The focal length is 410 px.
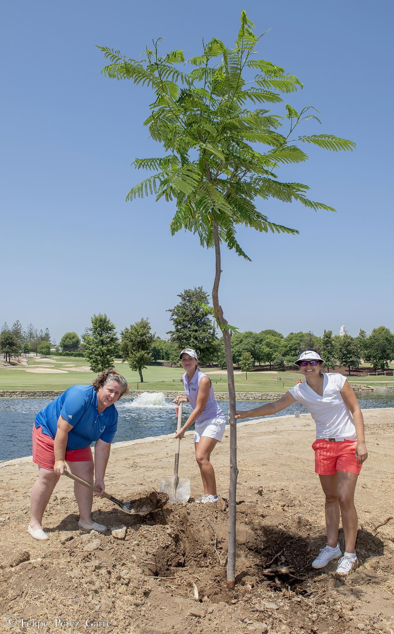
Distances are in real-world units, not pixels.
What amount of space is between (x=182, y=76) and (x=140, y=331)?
33700 millimetres

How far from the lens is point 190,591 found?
3.08m

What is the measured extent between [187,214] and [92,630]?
285cm

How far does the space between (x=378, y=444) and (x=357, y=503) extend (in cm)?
387

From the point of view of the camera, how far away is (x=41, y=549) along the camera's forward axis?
343 centimetres

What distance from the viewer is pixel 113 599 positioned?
281 centimetres

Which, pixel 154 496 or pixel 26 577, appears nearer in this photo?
pixel 26 577

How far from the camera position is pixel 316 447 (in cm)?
352

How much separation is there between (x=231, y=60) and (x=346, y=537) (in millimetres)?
3732

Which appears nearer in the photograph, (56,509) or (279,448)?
(56,509)

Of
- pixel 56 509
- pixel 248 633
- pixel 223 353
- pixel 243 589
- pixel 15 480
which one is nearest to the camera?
pixel 248 633

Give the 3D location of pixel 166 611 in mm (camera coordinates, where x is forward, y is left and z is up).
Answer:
(2732, 202, -1940)

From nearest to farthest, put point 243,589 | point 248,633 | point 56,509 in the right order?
point 248,633
point 243,589
point 56,509

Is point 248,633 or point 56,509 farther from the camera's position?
point 56,509

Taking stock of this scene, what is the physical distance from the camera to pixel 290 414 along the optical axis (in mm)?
19969

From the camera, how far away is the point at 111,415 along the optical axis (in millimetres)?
4160

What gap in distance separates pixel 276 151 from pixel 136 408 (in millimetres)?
19958

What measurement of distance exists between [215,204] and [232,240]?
0.46m

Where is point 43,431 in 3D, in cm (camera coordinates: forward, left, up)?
(392, 145, -109)

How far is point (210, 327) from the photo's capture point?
3412 mm

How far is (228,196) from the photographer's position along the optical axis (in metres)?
3.22

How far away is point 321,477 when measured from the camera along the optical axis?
3531mm

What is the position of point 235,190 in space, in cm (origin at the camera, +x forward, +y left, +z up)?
(318, -30, 97)
